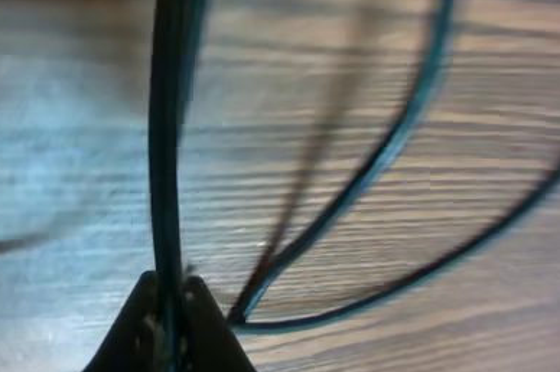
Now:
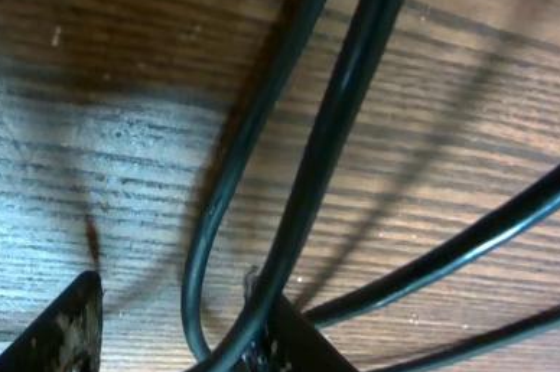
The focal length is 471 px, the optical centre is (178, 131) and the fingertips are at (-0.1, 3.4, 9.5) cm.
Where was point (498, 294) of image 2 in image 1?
[428, 232]
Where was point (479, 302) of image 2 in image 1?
[416, 240]
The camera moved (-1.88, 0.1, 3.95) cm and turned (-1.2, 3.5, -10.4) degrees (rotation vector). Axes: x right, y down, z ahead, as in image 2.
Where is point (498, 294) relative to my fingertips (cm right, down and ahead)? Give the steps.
Same point in image 1: (428, 232)
Lens distortion: small
With the camera's turn undone = (428, 232) rotated by (1.2, -3.5, 10.4) degrees = (371, 258)
Parallax in x = 371 - 498 = -127 px
Pixels from centre = 371 - 178 = 193 px
Depth = (focal length * move right - pixels from centre * move ahead) / parallax = (471 * (-1.88) - 193 * 3.95) / (-127) = (-885.48 - 762.35) / (-127) = -1647.83 / (-127) = 13.0 cm
Right of the camera ~ 9.0 cm
Down from the camera ~ 4.6 cm
Offset = (right, down, depth) - fingertips = (9.0, 4.6, 13.0) - (-0.1, 3.4, 9.5) = (9.1, 1.2, 3.5) cm
Is that point where the fingertips would close? no
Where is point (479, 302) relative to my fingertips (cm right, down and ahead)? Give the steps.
Same point in image 1: (416, 240)
Lens distortion: small
With the camera's turn undone = (416, 240) rotated by (1.2, -3.5, 10.4) degrees = (358, 264)
Parallax in x = 358 - 479 = -121 px
Pixels from centre = 358 - 178 = 180 px
Depth = (focal length * move right - pixels from centre * move ahead) / parallax = (471 * (-1.88) - 180 * 3.95) / (-121) = (-885.48 - 711) / (-121) = -1596.48 / (-121) = 13.2 cm
Right of the camera ~ 8.6 cm
Down from the camera ~ 4.9 cm
Offset = (right, down, depth) - fingertips = (8.6, 4.9, 13.2) - (-0.1, 3.4, 9.5) = (8.7, 1.5, 3.7) cm
Is that point where the fingertips would close? no
